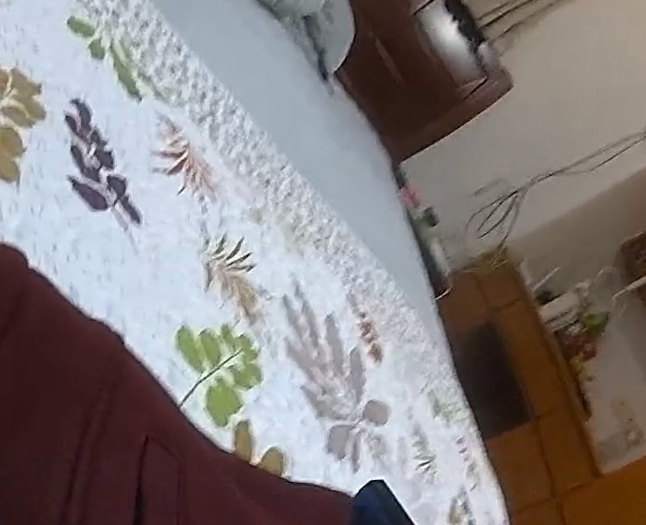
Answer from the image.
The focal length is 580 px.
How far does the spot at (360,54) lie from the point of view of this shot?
around 1.91 metres

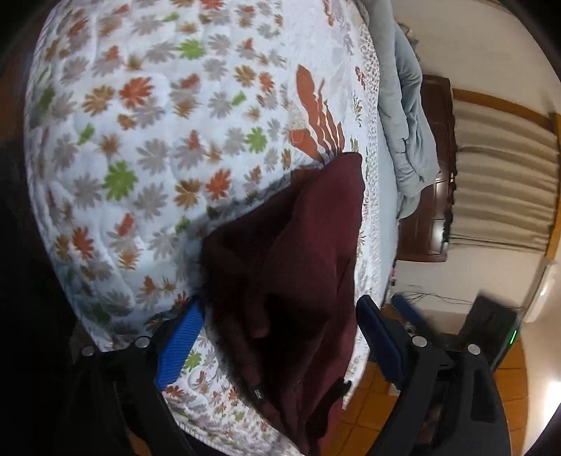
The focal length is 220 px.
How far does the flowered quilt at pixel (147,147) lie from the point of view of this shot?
around 0.06 metres

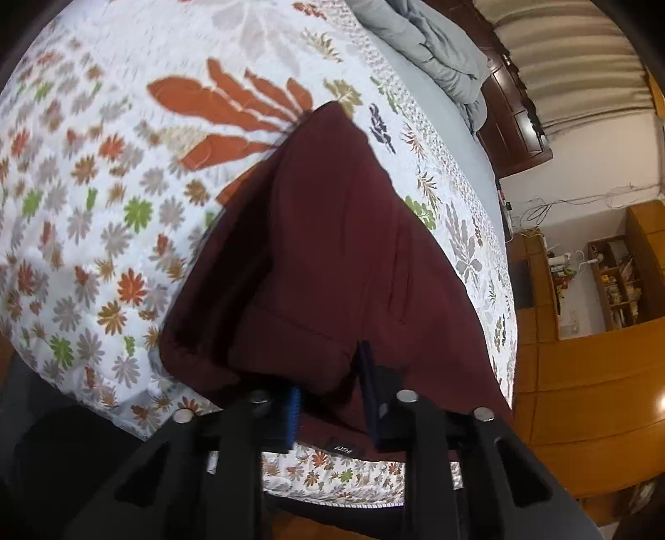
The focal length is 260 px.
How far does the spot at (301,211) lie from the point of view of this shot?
around 0.13 metres

